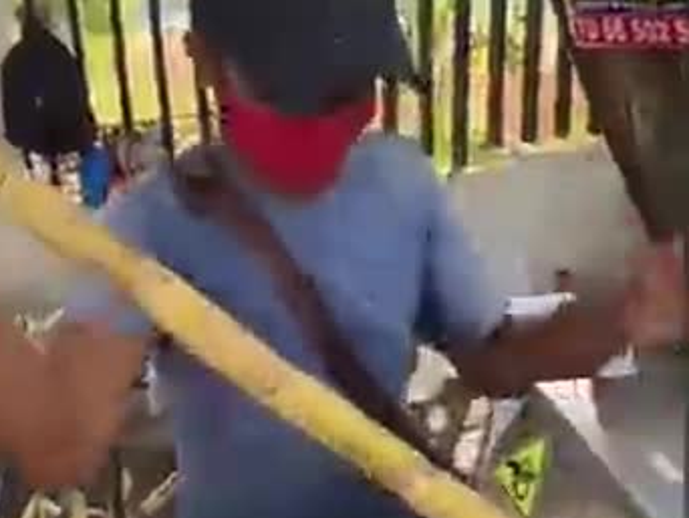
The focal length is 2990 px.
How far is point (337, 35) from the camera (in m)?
3.30
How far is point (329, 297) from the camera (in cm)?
351.4
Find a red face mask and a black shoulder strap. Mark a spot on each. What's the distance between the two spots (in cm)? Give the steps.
Red face mask: at (295, 144), depth ≈ 334.6 cm
Black shoulder strap: at (299, 299), depth ≈ 343.6 cm
Gap across the image ≈ 17.5 cm
Depth gap = 343.6 − 334.6 = 9.0 cm
Total distance = √(gap across the image² + depth gap²) = √(17.5² + 9.0²) = 19.7 cm
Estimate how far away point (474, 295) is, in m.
3.67
